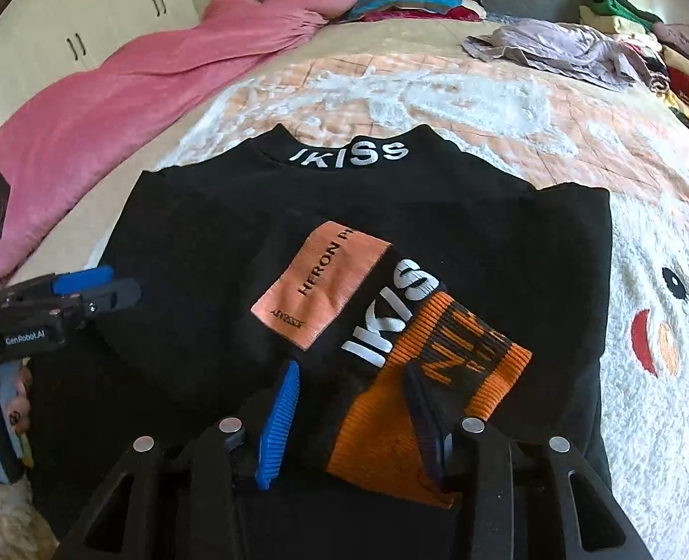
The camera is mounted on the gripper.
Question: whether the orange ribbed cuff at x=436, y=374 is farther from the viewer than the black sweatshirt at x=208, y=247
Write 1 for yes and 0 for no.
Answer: 0

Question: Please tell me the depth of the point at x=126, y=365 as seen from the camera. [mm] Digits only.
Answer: 141

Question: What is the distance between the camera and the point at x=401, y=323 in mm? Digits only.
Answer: 120

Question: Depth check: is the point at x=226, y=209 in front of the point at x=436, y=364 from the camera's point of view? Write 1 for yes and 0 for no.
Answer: 0

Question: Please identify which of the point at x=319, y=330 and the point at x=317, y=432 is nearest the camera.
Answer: point at x=317, y=432

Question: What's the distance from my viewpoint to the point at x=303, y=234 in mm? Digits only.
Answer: 163

